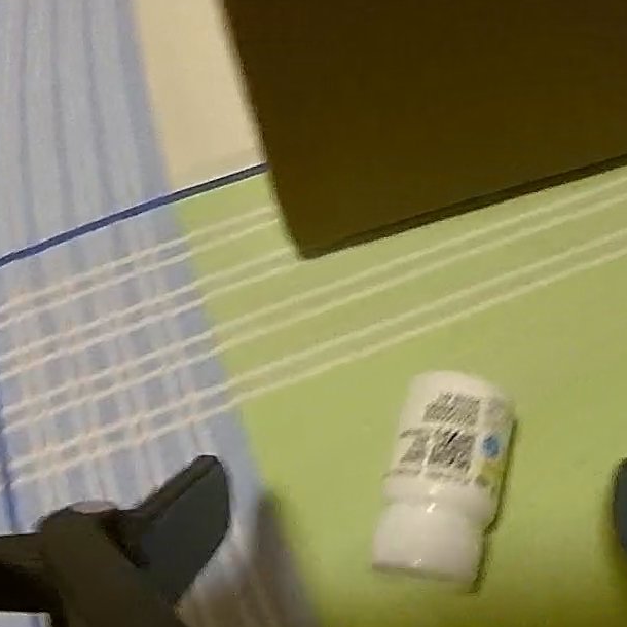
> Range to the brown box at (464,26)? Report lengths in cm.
Roughly 16.4 centimetres.
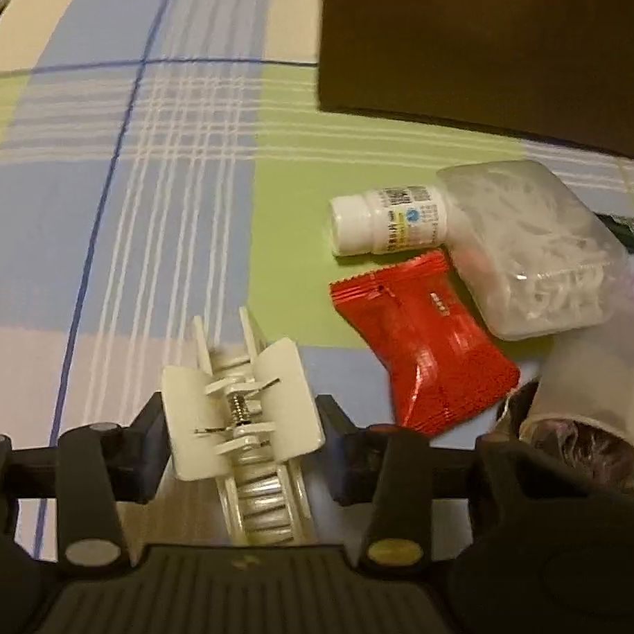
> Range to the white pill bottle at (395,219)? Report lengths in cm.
Roughly 19.8 centimetres.
